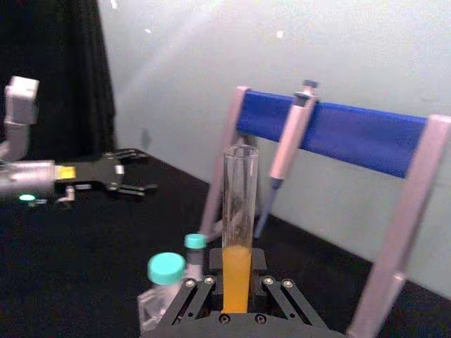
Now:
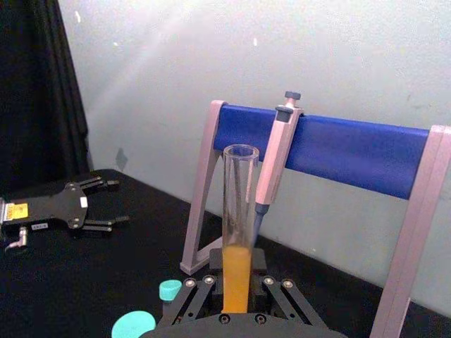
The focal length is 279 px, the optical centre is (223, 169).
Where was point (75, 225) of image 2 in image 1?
[113, 188]
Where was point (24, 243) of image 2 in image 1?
[72, 198]
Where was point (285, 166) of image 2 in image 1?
[300, 147]
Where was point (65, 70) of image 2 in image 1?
[98, 53]
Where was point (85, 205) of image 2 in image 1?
[121, 172]
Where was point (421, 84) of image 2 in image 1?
[431, 78]
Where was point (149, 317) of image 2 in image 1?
[179, 259]
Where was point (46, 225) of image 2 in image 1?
[88, 186]
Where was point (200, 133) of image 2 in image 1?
[222, 117]
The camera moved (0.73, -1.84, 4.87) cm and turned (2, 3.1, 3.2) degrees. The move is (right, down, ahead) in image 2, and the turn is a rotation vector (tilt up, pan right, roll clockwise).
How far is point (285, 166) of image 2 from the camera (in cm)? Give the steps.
In image 1: (300, 147)
Lens distortion: small
Without the rotation = (300, 147) rotated by (-2, -3.1, -3.2) degrees = (283, 153)
Disparity in y = 153 - 166 = -13 px
Pixels from centre = 153 - 169 = -16 px
Depth = (focal length × move down - pixels from centre × move ahead) / disparity = (279 × (-1.84) - (-16) × 4.87) / (-13) = (-513.36 - (-77.92)) / (-13) = -435.44 / (-13) = 33.5 cm
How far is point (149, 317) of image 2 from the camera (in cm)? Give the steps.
In image 1: (179, 259)
Lens distortion: small
Without the rotation = (179, 259) rotated by (-2, -3.1, -3.2) degrees = (168, 274)
Disparity in y = 274 - 317 = -43 px
Pixels from centre = 274 - 169 = 105 px
Depth = (focal length × move down - pixels from centre × move ahead) / disparity = (279 × (-1.84) - 105 × 4.87) / (-43) = (-513.36 - 511.35) / (-43) = -1024.71 / (-43) = 23.8 cm
